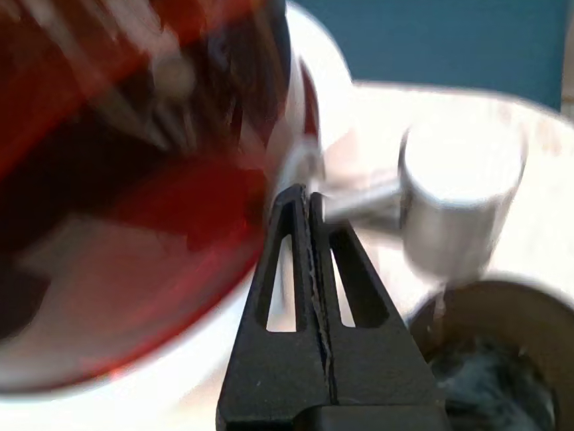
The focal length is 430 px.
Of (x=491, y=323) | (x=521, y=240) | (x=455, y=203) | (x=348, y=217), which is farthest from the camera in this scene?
(x=521, y=240)

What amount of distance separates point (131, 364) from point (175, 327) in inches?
0.63

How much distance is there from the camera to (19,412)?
0.119 m

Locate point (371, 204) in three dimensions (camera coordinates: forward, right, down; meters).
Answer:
(0.107, 0.020, -0.003)

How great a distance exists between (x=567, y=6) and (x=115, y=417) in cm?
111.4

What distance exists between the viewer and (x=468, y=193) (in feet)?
0.286

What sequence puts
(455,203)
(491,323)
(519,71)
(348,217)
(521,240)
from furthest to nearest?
(519,71) > (521,240) > (491,323) > (348,217) > (455,203)

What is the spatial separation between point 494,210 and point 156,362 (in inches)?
3.68

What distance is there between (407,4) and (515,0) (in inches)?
8.55

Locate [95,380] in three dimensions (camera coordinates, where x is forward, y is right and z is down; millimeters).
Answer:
(118, -54, 46)

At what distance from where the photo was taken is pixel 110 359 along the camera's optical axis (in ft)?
0.384

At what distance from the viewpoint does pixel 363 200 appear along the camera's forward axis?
10.8cm

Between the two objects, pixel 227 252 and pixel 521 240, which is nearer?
pixel 227 252

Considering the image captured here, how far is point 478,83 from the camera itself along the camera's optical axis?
0.835 meters

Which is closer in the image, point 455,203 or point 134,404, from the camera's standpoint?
point 455,203

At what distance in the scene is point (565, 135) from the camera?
1.272 feet

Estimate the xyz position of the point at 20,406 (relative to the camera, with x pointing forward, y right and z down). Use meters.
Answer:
(0.119, -0.076, 0.054)

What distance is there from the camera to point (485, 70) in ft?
2.793

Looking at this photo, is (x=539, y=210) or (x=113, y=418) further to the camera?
(x=539, y=210)

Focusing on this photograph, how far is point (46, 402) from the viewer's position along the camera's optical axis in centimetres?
11.8

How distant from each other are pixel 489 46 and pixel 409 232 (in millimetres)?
919

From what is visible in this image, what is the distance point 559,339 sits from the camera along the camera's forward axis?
18.8 centimetres
